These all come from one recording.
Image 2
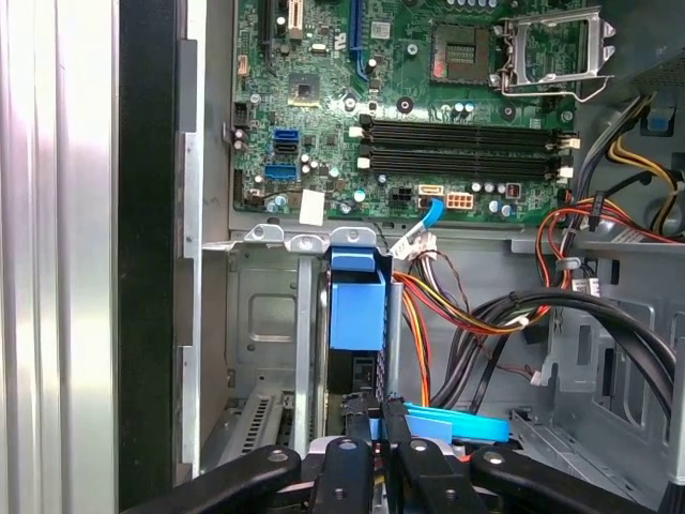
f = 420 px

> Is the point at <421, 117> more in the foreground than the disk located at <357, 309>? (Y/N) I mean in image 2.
N
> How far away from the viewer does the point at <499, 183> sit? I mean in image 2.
30.7 centimeters
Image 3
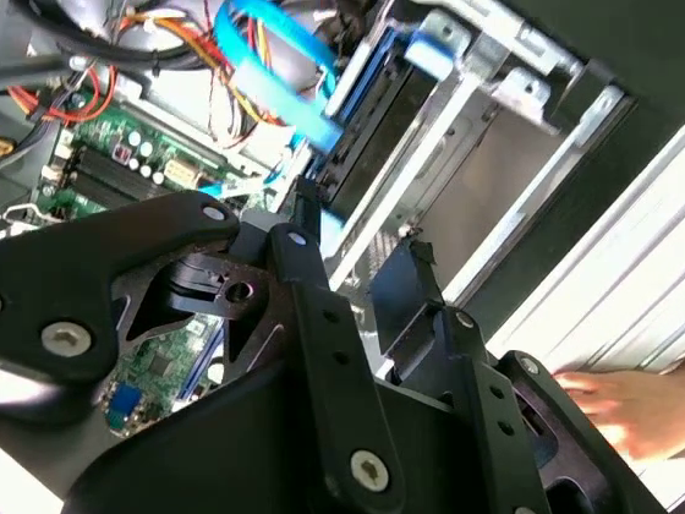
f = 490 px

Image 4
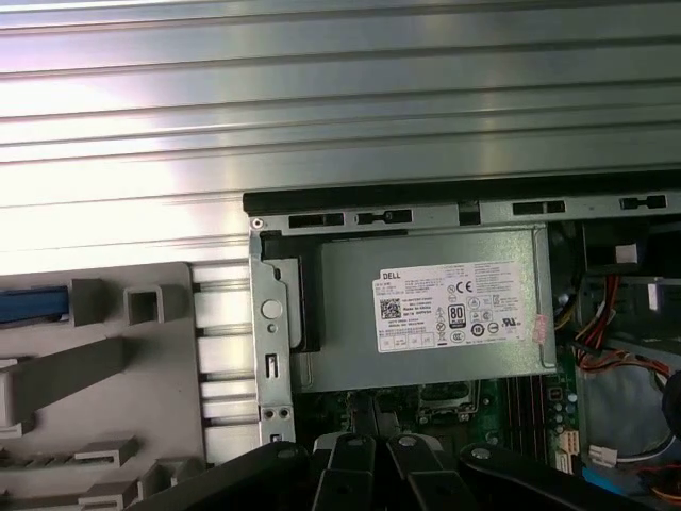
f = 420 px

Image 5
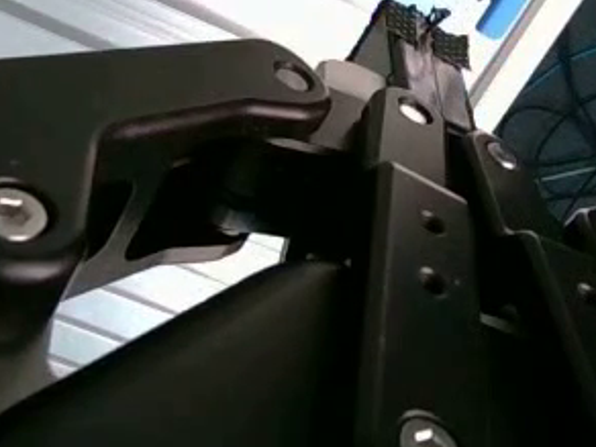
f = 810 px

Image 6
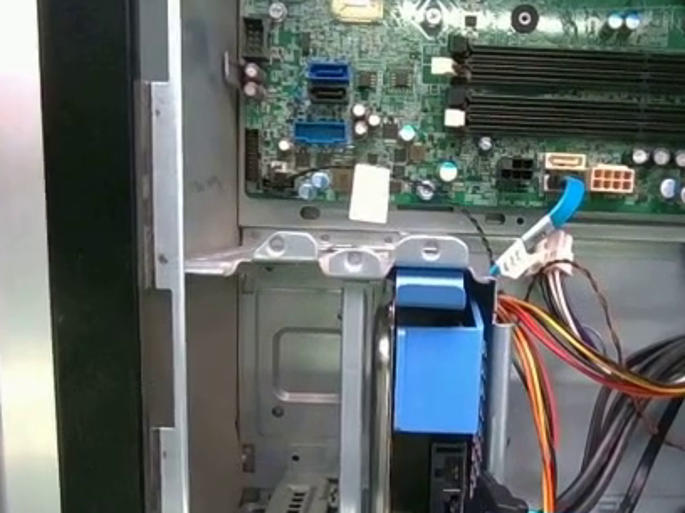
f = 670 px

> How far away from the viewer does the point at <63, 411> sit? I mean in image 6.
15.2 centimeters
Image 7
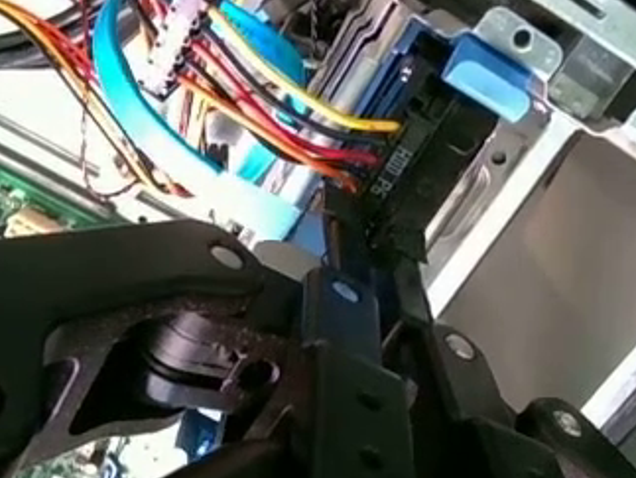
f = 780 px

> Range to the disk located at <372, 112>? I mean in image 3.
18.4 centimeters
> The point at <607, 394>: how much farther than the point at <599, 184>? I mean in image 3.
22.7 centimeters
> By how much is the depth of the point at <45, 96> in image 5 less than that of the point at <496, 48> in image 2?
22.0 centimeters
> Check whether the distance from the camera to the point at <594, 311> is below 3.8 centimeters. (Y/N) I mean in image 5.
N
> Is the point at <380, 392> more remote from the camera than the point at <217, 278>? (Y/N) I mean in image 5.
N
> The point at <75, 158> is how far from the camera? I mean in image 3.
32.1 centimeters
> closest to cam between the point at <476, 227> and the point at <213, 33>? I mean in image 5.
the point at <476, 227>
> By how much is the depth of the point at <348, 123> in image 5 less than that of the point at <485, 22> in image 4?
26.2 centimeters
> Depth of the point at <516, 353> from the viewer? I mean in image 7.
25.9 centimeters
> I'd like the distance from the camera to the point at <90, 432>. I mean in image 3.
6.4 centimeters
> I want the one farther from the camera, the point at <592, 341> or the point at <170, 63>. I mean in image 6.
the point at <592, 341>
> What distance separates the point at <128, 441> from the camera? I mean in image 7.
35.6 centimeters
